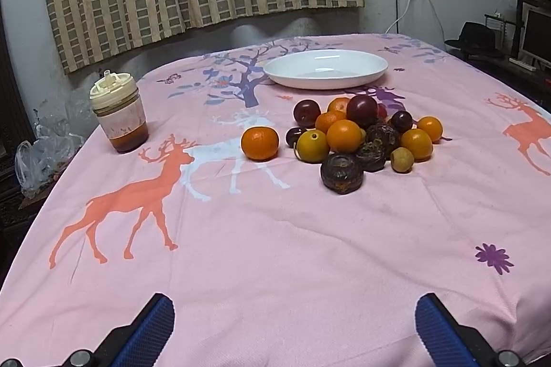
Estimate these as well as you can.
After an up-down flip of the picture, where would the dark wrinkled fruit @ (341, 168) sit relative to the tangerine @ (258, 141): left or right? right
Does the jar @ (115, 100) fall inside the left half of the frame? yes
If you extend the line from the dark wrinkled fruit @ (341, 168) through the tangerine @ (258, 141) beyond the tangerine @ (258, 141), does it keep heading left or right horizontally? left
